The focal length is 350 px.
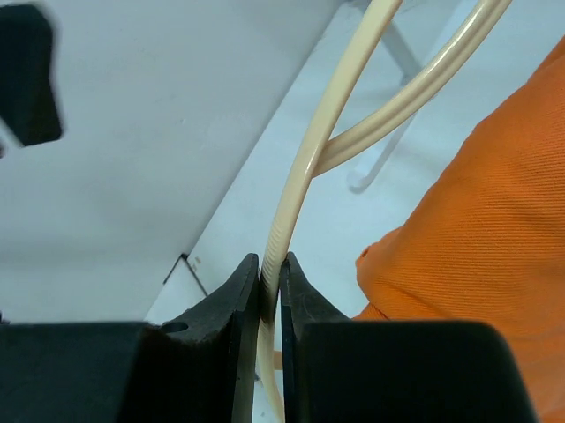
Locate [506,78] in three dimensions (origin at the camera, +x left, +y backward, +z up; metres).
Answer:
(-0.285, -0.443, 0.174)

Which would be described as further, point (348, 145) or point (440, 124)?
point (440, 124)

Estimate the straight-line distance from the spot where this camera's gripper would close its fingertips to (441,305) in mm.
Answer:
82

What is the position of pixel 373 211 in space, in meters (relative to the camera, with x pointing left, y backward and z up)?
(-0.131, -0.511, 0.003)

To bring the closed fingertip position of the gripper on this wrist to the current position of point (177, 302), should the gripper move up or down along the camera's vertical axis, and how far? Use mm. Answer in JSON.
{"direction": "down", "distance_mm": 182}

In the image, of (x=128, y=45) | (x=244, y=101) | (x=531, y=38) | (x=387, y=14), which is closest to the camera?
(x=387, y=14)

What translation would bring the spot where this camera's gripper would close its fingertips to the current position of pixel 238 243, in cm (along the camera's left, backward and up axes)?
(8.8, -56.7, -4.1)

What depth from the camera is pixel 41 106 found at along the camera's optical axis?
0.165 meters

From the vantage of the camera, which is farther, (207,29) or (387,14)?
(207,29)

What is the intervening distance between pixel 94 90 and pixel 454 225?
654 mm

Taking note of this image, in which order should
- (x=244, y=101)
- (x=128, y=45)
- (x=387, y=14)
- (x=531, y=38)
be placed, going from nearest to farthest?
(x=387, y=14)
(x=531, y=38)
(x=128, y=45)
(x=244, y=101)

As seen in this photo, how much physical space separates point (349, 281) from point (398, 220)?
0.361ft

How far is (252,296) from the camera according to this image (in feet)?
0.308

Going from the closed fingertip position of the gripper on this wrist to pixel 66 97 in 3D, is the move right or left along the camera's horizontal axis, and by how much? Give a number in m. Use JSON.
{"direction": "left", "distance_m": 0.371}

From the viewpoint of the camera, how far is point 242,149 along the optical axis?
805mm

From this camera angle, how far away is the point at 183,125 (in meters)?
0.717

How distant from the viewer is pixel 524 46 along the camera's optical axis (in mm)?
442

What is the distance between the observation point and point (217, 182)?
0.810 meters

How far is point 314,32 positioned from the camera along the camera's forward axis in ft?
2.538

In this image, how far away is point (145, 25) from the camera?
0.612 metres

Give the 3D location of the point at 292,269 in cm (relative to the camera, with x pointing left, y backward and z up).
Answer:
(-0.3, -11.8, -1.9)

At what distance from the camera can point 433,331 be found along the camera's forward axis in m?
0.033

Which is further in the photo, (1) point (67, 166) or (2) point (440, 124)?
(1) point (67, 166)

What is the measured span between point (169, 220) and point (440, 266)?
0.711m

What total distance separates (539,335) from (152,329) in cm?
18.3

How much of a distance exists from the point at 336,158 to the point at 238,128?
695mm

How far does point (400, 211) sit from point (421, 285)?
332 millimetres
